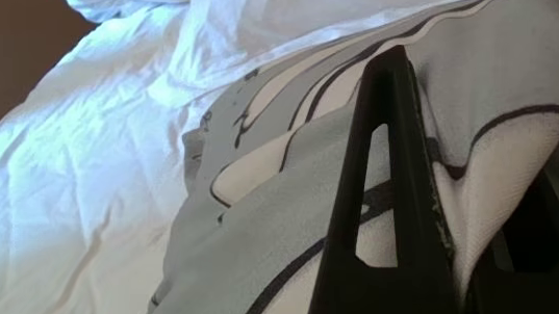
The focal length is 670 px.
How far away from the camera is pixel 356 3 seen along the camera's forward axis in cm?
100.4

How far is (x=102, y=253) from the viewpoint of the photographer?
912 mm

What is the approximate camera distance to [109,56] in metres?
1.424

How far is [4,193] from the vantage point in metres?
1.151

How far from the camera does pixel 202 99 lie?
3.631 feet

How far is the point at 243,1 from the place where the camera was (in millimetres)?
1085

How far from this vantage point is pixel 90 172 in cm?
109.4

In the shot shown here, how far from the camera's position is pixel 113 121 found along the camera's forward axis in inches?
46.87

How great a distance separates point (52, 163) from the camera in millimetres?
1165
